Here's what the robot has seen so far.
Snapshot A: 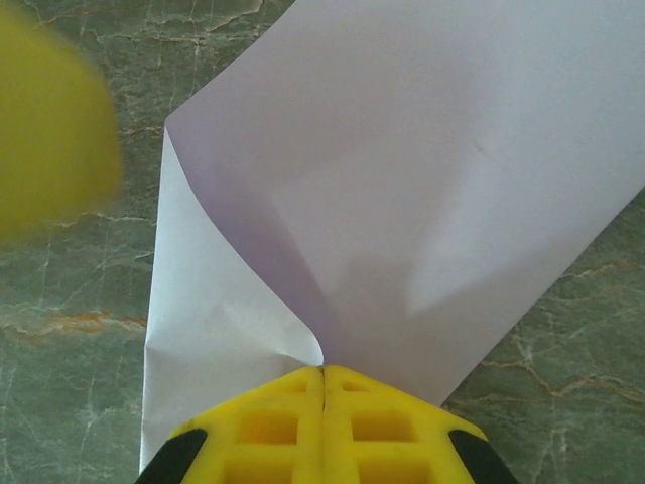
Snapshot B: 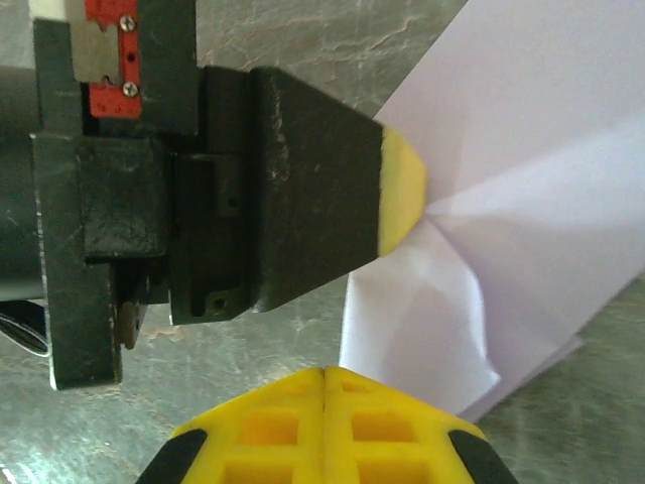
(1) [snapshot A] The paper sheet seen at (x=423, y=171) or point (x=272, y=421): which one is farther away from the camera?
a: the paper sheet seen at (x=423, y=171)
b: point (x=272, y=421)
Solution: a
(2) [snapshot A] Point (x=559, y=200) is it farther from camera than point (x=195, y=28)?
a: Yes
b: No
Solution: b
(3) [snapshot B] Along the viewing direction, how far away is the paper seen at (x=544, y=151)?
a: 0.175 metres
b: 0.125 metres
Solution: b
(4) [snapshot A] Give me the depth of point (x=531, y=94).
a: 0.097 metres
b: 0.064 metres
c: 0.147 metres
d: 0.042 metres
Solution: a
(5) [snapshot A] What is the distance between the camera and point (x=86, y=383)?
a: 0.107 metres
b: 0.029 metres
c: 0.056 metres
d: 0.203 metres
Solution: a
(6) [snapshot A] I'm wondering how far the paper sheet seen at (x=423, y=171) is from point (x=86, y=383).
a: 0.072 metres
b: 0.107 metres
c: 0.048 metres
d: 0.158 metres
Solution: b
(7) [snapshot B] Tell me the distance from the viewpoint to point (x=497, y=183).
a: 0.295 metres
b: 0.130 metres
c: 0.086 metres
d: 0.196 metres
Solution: b
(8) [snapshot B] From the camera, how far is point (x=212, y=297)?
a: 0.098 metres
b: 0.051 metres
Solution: a
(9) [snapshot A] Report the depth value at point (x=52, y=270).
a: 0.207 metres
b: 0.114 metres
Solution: b
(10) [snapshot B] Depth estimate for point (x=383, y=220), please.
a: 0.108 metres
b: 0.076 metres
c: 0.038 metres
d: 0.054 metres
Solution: a
